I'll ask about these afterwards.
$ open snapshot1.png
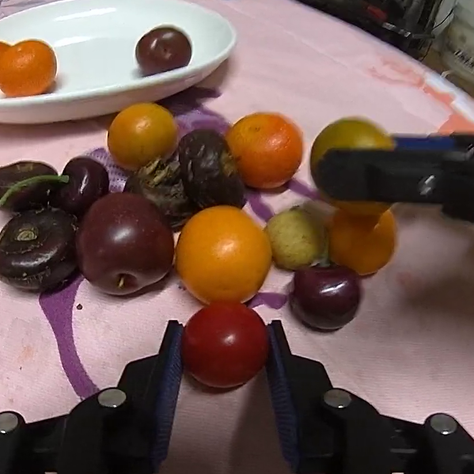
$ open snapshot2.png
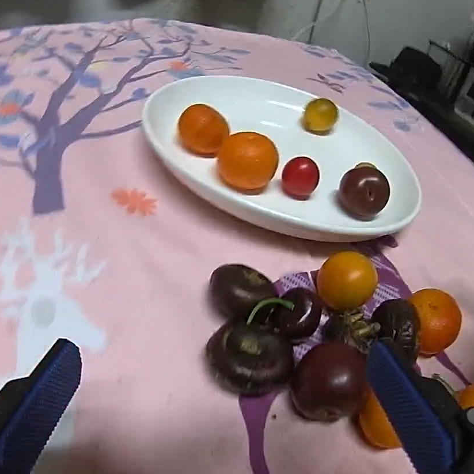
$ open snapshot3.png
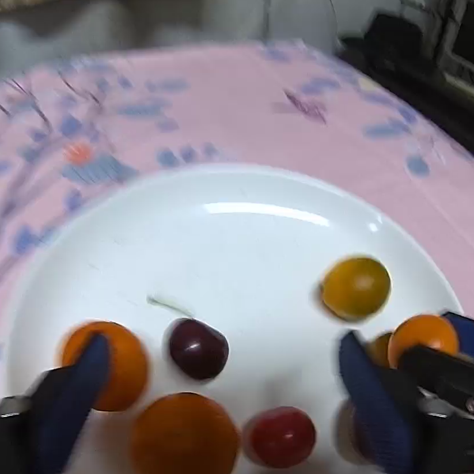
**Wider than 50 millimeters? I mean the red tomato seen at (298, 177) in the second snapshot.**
no

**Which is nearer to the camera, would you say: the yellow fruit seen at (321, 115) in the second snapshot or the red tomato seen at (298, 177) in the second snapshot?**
red tomato

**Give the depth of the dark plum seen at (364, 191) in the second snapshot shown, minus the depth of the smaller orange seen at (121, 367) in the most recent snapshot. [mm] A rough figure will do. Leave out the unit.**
108

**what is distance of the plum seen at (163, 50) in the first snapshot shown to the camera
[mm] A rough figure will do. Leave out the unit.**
211

